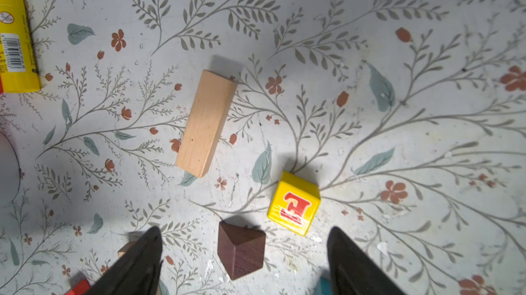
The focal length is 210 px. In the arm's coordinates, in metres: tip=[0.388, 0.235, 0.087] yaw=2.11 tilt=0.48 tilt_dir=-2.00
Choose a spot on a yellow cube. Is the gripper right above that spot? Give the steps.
Yellow cube: at (294, 203)
Spot straight below the gripper: (270, 178)
Offset right in the image ≈ 0.020 m
Offset up in the image ≈ -0.008 m
Image right, in the arm's axes = (cos(yaw), sin(yaw)) = (cos(2.11), sin(2.11)) = (-0.513, 0.858)
Image up, in the arm's axes = (-sin(yaw), cos(yaw)) = (-0.858, -0.513)
Move = offset right × image right + offset up × image up = 0.020 × (-0.513, 0.858) + (-0.008) × (-0.858, -0.513) = (-0.003, 0.021) m
New position = tip + move = (0.388, 0.235) + (-0.003, 0.021) = (0.385, 0.256) m
Distance to move = √((-0.003)² + 0.021²) = 0.021 m
Lined up (within 0.02 m)? 0.021 ≥ 0.02, so no
